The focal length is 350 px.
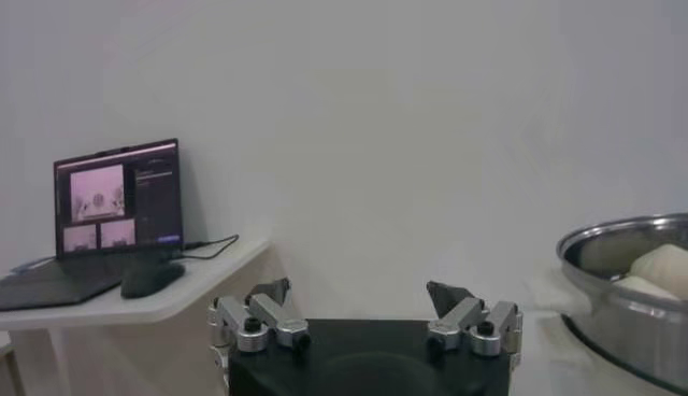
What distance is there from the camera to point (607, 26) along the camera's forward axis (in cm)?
61.0

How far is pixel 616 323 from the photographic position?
30.2 centimetres

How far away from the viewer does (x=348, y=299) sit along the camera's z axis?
77.6 cm

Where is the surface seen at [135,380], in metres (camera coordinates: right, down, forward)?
(-0.560, 0.482, 0.934)

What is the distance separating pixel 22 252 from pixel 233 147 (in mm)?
703

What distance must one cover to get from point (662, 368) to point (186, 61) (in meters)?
0.905

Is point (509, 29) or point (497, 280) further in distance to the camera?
point (497, 280)

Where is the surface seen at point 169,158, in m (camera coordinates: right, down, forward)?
(-0.394, -0.091, 0.786)

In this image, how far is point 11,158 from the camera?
92.4 cm

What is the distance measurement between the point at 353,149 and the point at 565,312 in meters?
0.488

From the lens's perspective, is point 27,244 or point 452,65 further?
point 27,244

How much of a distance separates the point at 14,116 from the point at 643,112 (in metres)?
1.408

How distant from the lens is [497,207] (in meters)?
0.685

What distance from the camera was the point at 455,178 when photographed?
0.694 metres

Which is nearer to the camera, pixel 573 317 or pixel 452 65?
pixel 573 317

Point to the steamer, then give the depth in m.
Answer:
(629, 296), 0.286 m

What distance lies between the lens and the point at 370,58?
0.701m

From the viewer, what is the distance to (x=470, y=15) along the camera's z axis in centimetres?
65.4
